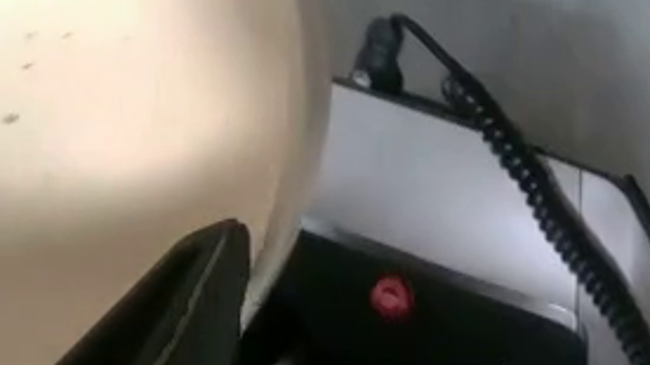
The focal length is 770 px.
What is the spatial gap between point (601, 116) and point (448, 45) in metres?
0.16

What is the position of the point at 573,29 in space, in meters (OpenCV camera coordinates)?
(0.229, -0.143, 0.696)

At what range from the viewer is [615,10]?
683 mm

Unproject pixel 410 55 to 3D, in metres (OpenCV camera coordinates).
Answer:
(0.062, -0.088, 0.545)

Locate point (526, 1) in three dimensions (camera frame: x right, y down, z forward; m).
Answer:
(0.187, -0.169, 0.708)

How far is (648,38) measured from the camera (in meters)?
0.68

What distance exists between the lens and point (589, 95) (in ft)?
2.28

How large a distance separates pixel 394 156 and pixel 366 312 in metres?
0.11

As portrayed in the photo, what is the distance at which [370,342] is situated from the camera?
517 mm

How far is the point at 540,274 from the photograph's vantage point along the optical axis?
0.47 m

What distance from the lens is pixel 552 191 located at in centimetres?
45.6

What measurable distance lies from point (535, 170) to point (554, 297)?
8.3 centimetres

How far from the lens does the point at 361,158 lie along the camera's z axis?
509mm

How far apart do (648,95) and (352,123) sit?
0.33 m

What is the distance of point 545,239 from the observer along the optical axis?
46.3cm

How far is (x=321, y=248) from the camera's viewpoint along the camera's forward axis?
0.52 meters
